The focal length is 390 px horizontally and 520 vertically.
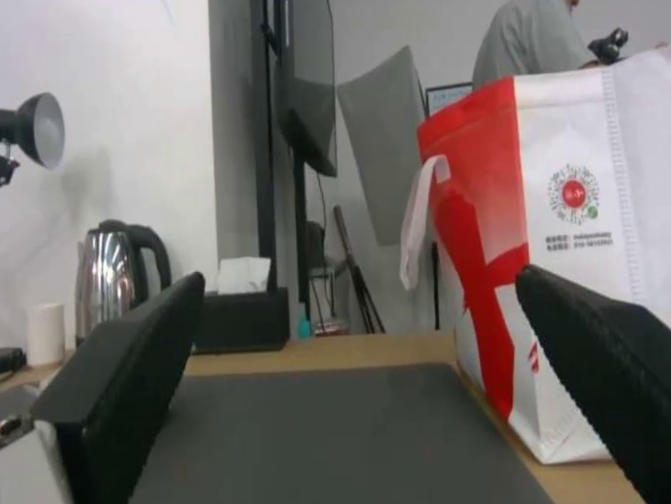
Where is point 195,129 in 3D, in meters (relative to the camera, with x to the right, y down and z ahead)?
(-0.345, -0.226, 0.948)

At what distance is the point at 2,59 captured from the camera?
0.997m

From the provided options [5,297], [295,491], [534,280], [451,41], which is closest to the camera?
[534,280]

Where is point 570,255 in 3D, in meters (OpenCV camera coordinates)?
(0.220, 0.002, 0.366)

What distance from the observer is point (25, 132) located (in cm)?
76.4

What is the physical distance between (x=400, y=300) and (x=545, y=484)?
116.60 inches

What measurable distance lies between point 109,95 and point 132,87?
0.213ft

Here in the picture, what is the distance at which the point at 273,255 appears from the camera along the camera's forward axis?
1.065m

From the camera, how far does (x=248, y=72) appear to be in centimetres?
117.8

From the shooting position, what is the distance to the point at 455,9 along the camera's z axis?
2874 millimetres

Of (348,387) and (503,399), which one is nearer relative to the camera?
(503,399)

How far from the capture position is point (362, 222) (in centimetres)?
327.1

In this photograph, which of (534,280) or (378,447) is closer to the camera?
(534,280)

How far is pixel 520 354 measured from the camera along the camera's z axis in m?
0.386

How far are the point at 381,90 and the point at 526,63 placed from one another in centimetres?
73.5

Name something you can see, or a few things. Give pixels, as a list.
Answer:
- bag (582, 272)

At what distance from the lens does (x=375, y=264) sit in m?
3.298

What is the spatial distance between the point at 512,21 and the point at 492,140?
90.9 centimetres
